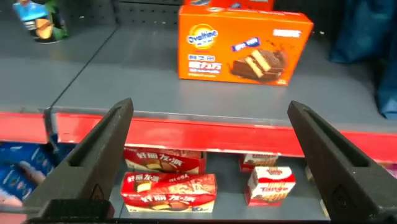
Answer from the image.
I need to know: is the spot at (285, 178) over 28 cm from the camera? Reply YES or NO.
YES
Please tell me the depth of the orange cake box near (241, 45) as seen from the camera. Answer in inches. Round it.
11 in
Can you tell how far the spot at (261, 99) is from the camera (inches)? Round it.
12 in
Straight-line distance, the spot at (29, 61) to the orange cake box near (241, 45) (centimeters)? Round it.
37 cm
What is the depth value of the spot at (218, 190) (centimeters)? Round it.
61 cm
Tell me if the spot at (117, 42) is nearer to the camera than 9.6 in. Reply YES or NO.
NO
